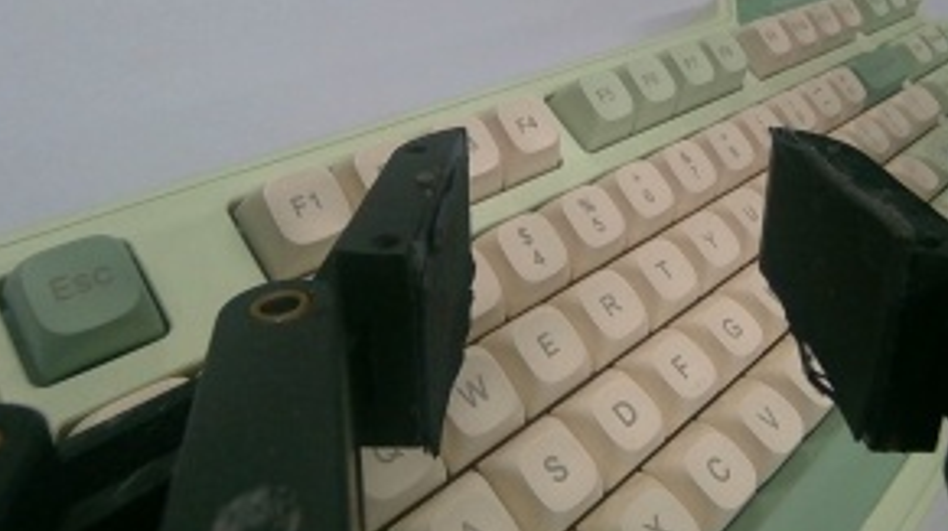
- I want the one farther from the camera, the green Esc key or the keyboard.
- the keyboard
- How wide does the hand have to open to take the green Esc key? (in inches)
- around 0.8 in
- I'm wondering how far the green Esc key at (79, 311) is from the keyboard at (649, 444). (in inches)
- around 3.9 in
